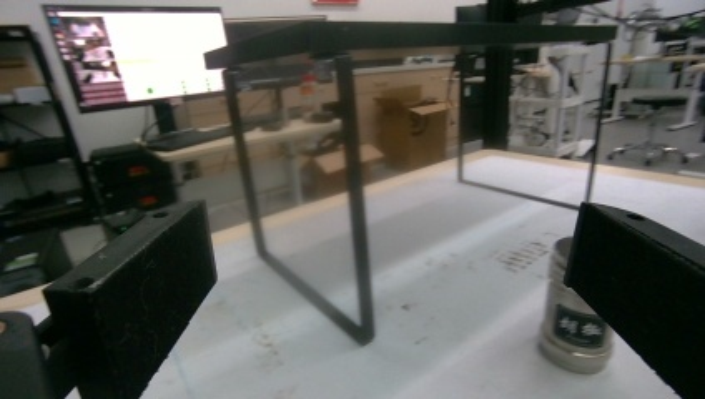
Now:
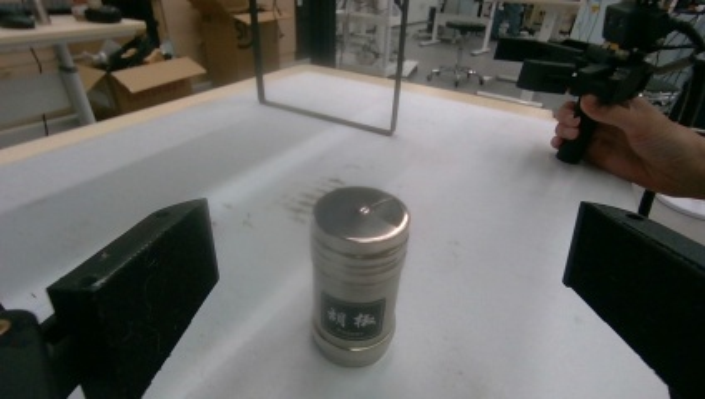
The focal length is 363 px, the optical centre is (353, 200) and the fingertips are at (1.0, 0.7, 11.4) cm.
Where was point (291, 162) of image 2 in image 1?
[495, 227]
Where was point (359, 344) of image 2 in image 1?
[585, 351]
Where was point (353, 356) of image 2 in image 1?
[578, 362]
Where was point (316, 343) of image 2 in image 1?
[544, 350]
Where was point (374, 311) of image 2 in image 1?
[601, 324]
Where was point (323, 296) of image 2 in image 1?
[557, 308]
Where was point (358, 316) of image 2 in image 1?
[586, 326]
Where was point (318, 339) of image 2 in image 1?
[546, 346]
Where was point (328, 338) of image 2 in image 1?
[557, 343]
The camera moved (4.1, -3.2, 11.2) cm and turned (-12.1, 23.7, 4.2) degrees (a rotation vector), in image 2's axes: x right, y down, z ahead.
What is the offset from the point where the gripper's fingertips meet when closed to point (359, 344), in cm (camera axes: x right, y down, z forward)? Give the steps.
Same point in image 1: (585, 351)
Lens distortion: small
With the camera's turn undone = (585, 351) rotated by (12.1, -23.7, -4.2) degrees = (409, 243)
Disparity in y = 243 − 344 = -101 px
Pixels from centre = 243 − 200 = 43 px
Depth = (focal length × move down − pixels from centre × move ahead) / disparity = (363 × (-3.2) − 43 × 11.2) / (-101) = (-1161.6 − 481.6) / (-101) = -1643.2 / (-101) = 16.3 cm
Right of the camera = (x − centre x) × depth / focal length = (359 − 353) × 16.3 / 363 = 0.3 cm
Down from the camera = (y − centre y) × depth / focal length = (344 − 200) × 16.3 / 363 = 6.5 cm
Offset = (right, down, depth) − fingertips = (0.3, 6.5, 16.3) − (1.0, 0.7, 11.4) = (-0.7, 5.8, 4.9) cm
Is that point where the fingertips would close? no
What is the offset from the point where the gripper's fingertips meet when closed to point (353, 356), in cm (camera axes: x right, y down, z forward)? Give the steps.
Same point in image 1: (578, 362)
Lens distortion: small
With the camera's turn undone = (578, 362) rotated by (12.1, -23.7, -4.2) degrees = (404, 252)
Disparity in y = 252 − 356 = -104 px
Pixels from centre = 252 − 200 = 52 px
Depth = (focal length × move down − pixels from centre × move ahead) / disparity = (363 × (-3.2) − 52 × 11.2) / (-104) = (-1161.6 − 582.4) / (-104) = -1744 / (-104) = 16.8 cm
Right of the camera = (x − centre x) × depth / focal length = (353 − 353) × 16.8 / 363 = 0.0 cm
Down from the camera = (y − centre y) × depth / focal length = (356 − 200) × 16.8 / 363 = 7.2 cm
Offset = (right, down, depth) − fingertips = (0.0, 7.2, 16.8) − (1.0, 0.7, 11.4) = (-1.0, 6.5, 5.4) cm
Is that point where the fingertips would close? no
